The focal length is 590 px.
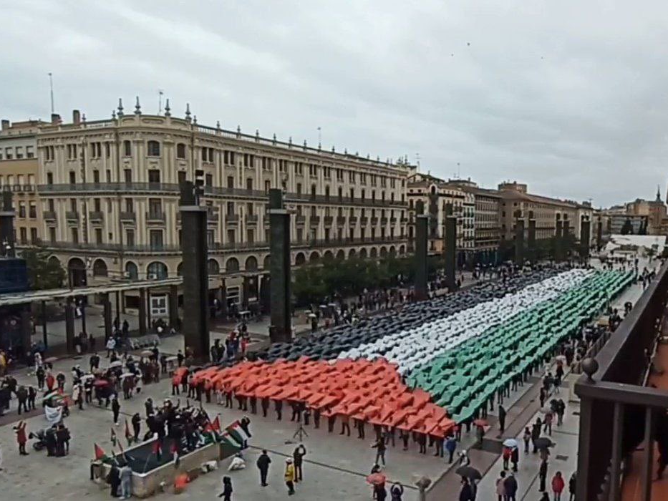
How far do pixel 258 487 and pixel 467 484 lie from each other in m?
5.99

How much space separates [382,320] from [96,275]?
77.0 ft

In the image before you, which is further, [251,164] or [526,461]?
[251,164]

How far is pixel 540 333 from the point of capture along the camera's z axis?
33.8 metres

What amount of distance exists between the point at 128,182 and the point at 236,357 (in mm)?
20406

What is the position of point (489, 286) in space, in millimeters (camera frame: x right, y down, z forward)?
(15386, 3579, 58233)

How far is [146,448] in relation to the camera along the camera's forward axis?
18506 mm

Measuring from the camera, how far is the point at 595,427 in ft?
10.8

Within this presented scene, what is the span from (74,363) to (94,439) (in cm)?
1203

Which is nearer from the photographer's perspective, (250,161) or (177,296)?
(177,296)

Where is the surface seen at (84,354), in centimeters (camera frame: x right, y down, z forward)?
(-1396, 584, 3361)

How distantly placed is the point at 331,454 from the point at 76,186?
3652 cm

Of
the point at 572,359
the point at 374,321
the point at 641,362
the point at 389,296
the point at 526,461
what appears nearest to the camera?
the point at 641,362

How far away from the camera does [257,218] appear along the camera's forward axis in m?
52.4

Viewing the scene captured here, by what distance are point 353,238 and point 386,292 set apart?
10857mm

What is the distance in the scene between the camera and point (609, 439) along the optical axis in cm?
373

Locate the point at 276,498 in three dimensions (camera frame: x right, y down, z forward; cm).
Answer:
(-158, 686, 1642)

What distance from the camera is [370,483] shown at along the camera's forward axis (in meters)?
16.1

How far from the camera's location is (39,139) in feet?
164

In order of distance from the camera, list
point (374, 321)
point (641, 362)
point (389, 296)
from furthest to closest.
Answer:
point (389, 296), point (374, 321), point (641, 362)

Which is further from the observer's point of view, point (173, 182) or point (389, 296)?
point (389, 296)

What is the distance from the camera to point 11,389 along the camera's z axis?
24756mm

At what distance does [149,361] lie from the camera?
98.7 feet
